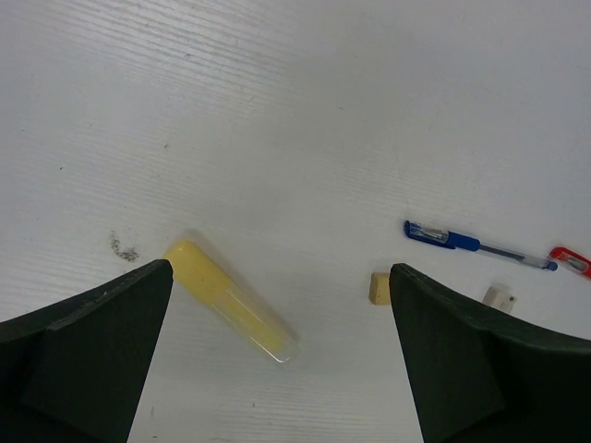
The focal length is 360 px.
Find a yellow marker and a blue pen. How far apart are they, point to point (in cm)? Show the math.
Yellow marker: at (231, 300), depth: about 23.9 cm
Blue pen: at (476, 245), depth: about 27.6 cm
Difference in the image plane: about 18.5 cm
Depth difference = 27.6 - 23.9 = 3.7 cm
Straight-line distance = sqrt(difference in the image plane^2 + depth difference^2) = sqrt(18.5^2 + 3.7^2) = 18.9 cm
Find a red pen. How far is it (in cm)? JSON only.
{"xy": [571, 262], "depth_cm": 30.3}
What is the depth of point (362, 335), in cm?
27.8
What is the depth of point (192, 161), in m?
0.227
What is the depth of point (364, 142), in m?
0.249
